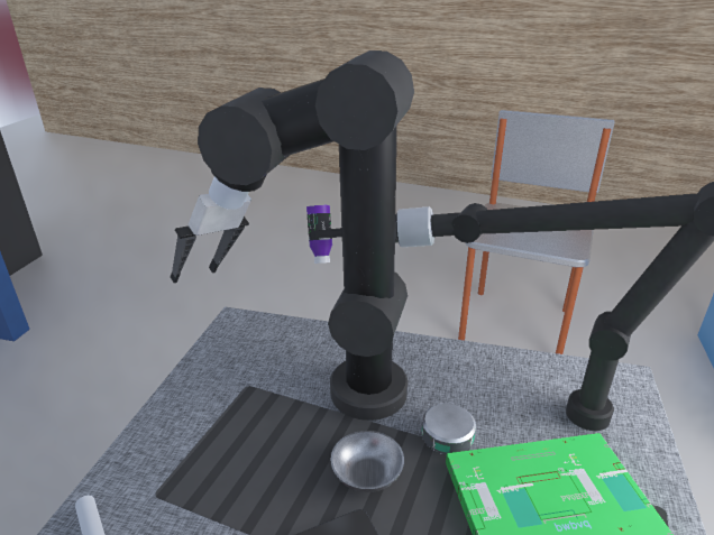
Need the closer of point (571, 370) and the box at (555, 500) to the camera.
1. the box at (555, 500)
2. point (571, 370)
1.
the depth at the bowl at (367, 461)?
1. 127.2 centimetres
2. 83.2 centimetres
2.
Find the distance between point (350, 84) and the camera.
1. 176.8 centimetres
2. 65.4 centimetres
3. 107.6 centimetres
4. 290.7 centimetres
2.
How much more remote from the camera is the bottle at (319, 223) than point (204, 135)?
1. 6.9 centimetres
2. 14.7 centimetres
3. 31.7 centimetres
3.
I'd like the distance from the camera to the can at (448, 429).
1. 323.4 centimetres
2. 84.8 centimetres
3. 165.6 centimetres
4. 631.6 centimetres
2.
Quick one: depth of point (530, 522)?
1. 38.9 centimetres
2. 133.3 centimetres
3. 72.0 centimetres
4. 21.0 centimetres
3.
